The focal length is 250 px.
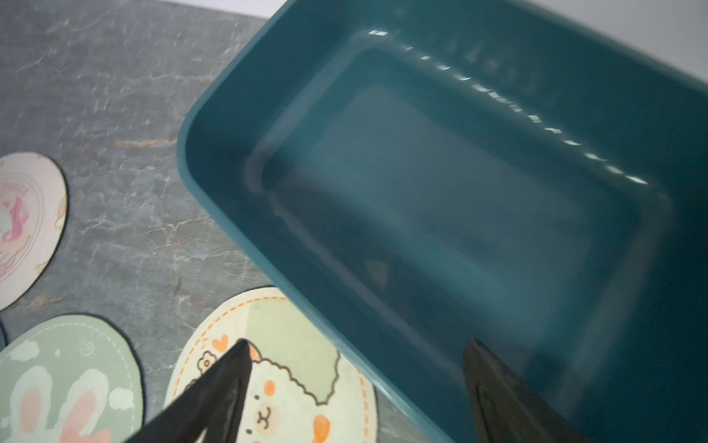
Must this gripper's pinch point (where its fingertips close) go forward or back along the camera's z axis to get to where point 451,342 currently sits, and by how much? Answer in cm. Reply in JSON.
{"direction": "forward", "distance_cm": 9.3}

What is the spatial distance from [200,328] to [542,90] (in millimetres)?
344

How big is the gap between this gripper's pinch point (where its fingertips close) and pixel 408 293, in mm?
115

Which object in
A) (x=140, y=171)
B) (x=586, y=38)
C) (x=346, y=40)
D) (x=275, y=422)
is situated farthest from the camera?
(x=140, y=171)

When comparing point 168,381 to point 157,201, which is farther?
point 157,201

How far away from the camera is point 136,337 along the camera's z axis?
228 mm

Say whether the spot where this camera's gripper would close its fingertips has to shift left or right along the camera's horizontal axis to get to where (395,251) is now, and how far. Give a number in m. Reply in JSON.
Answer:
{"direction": "right", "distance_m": 0.035}

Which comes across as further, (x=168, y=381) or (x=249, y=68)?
(x=168, y=381)

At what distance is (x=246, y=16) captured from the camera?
30.1 cm

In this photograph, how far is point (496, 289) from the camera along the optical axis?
0.19 meters

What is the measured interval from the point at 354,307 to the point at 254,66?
193 millimetres

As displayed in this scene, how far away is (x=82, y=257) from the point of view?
255 mm

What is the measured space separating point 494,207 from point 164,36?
1.403 feet

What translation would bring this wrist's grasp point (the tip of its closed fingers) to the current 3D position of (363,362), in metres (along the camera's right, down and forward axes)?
(0.004, 0.019, 0.032)

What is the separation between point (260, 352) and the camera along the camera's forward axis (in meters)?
0.21

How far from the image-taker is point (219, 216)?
153 mm

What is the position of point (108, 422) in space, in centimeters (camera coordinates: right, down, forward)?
(-21.1, 16.4, 21.3)

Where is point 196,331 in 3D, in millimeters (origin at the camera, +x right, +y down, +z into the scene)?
(-140, 95, 221)

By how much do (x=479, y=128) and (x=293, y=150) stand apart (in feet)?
0.57

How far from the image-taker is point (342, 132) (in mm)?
240

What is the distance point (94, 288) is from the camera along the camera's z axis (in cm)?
24.5

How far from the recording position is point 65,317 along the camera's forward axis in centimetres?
24.1

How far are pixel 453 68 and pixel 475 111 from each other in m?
0.04

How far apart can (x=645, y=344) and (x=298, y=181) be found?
279 mm

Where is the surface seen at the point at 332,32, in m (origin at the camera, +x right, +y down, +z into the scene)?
(-0.021, -0.163, 0.235)

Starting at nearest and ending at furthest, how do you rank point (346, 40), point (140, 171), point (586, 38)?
1. point (586, 38)
2. point (346, 40)
3. point (140, 171)

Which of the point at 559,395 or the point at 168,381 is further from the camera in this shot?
the point at 168,381
